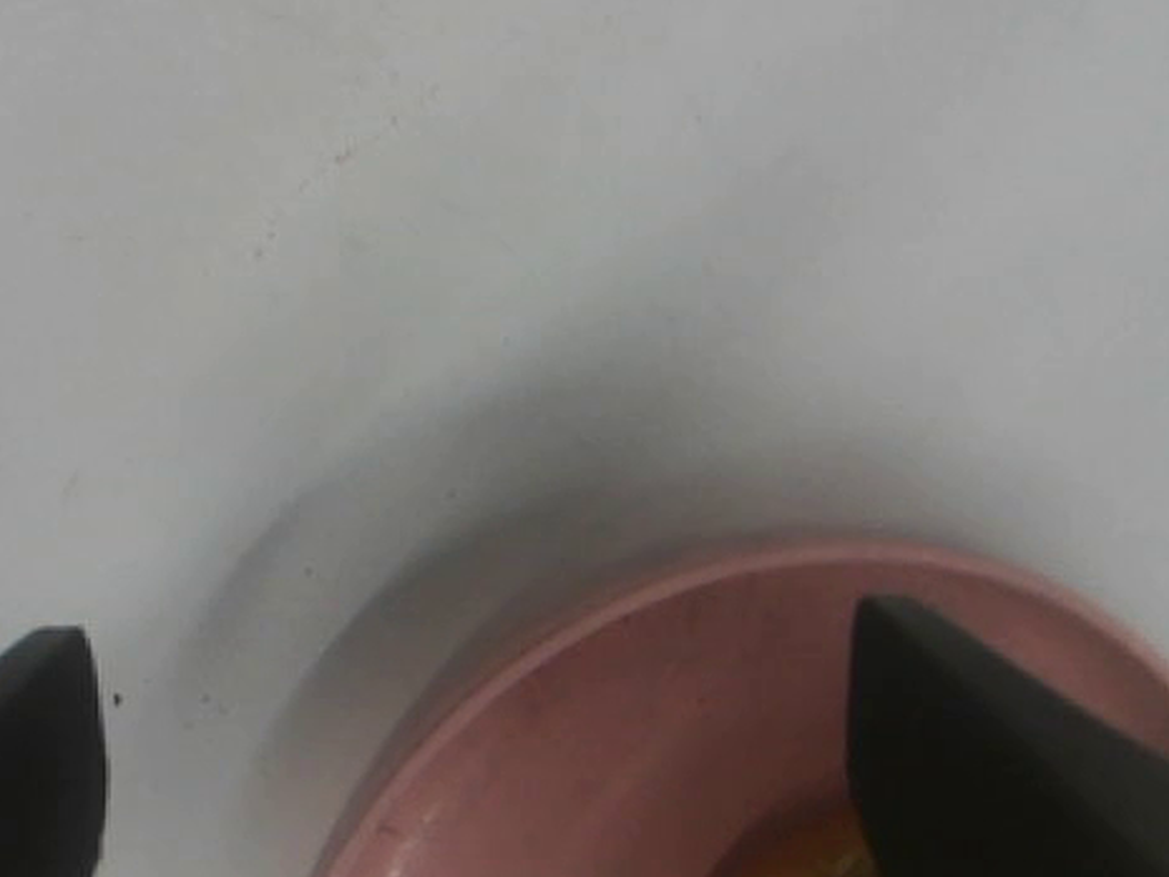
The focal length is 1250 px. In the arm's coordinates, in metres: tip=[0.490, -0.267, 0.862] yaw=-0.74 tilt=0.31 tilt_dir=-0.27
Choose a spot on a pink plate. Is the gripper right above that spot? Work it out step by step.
Pink plate: at (519, 868)
Going straight down, the gripper lands at: (275, 409)
Error right in the image ≈ 0.042 m
Error up in the image ≈ -0.088 m
Image right, in the arm's axes = (cos(yaw), sin(yaw)) = (cos(-0.74), sin(-0.74)) = (0.738, -0.674)
Image up, in the arm's axes = (-sin(yaw), cos(yaw)) = (0.674, 0.738)
Move = error right * image right + error up * image up = 0.042 * (0.738, -0.674) + (-0.088) * (0.674, 0.738) = (-0.028, -0.093) m
Target = tip + move = (0.490, -0.267) + (-0.028, -0.093) = (0.462, -0.360) m
Distance to move = sqrt((-0.028)^2 + (-0.093)^2) = 0.097 m
Lined up (within 0.02 m)? 0.097 >= 0.02, so no
